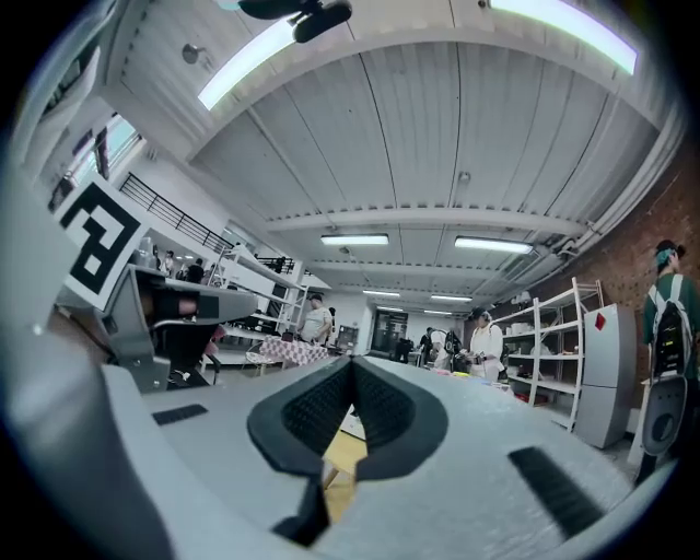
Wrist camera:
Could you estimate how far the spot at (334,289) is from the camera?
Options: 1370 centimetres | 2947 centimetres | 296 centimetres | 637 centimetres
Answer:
637 centimetres
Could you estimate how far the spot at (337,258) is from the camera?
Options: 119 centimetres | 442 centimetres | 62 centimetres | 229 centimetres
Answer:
442 centimetres
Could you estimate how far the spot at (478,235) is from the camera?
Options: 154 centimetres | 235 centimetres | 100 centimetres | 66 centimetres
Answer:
235 centimetres
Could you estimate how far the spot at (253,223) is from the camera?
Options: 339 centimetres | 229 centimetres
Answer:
339 centimetres
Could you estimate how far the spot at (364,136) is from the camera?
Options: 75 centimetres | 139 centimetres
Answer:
139 centimetres
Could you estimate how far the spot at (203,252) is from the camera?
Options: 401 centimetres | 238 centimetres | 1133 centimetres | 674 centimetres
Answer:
401 centimetres
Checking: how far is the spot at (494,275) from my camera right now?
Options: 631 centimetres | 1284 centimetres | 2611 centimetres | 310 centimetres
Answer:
310 centimetres
